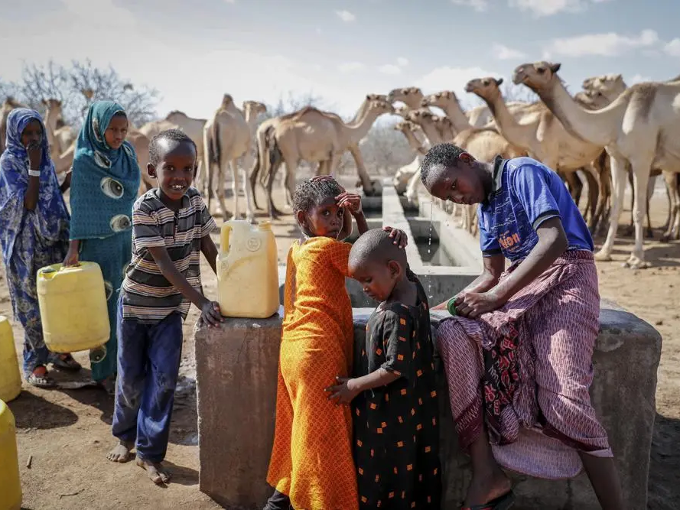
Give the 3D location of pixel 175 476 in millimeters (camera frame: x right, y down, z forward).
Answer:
(-837, 1129, 2806)

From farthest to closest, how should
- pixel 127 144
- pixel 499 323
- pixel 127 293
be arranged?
pixel 127 144 → pixel 127 293 → pixel 499 323

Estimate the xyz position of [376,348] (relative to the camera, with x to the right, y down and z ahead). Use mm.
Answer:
(132, 336, 1982)

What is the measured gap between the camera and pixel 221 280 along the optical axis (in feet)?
7.82

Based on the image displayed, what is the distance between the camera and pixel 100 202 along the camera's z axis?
363cm

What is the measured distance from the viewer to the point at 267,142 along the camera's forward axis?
1462 centimetres

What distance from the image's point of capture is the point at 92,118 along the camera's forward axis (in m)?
3.51

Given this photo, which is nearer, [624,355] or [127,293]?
[624,355]

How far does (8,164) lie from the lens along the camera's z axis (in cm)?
382

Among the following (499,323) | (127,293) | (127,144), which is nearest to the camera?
(499,323)

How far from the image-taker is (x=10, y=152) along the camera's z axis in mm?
3826

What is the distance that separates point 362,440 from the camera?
6.76 feet

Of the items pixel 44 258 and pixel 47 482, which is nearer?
pixel 47 482

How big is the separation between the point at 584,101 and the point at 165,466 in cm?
1010

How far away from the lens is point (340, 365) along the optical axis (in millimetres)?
2121

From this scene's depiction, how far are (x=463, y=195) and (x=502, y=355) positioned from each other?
64cm

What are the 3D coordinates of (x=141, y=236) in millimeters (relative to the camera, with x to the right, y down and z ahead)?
(-901, -83, 2507)

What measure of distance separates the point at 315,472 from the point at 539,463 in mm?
863

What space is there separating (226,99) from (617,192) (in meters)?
8.62

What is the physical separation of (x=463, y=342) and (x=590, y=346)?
47 centimetres

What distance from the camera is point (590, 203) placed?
37.2 feet

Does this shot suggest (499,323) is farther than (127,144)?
No

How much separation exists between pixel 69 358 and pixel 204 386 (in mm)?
2326
